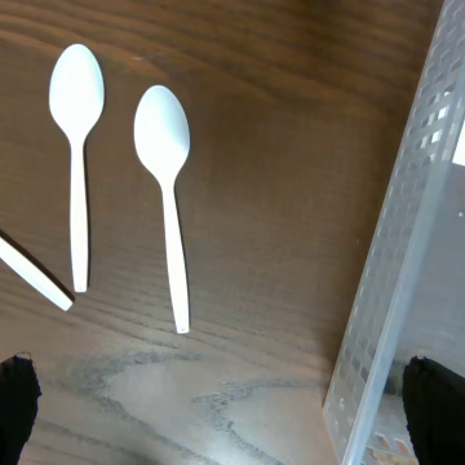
Estimate the distance from the fingertips to the white spoon seen at (75, 92). [inches] Answer in a sentence. Distance from the claw tips to the white spoon seen at (75, 92) is estimated at 9.6 in.
